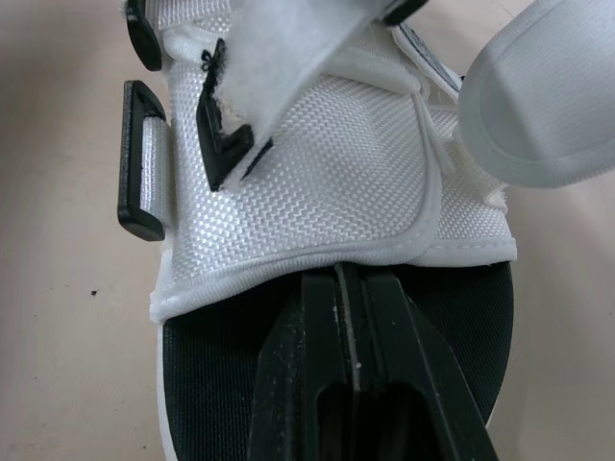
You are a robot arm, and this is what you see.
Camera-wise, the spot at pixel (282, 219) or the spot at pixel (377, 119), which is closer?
spot at pixel (282, 219)

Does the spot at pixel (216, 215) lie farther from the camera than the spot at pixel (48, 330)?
No.

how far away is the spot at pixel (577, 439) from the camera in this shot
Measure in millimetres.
101

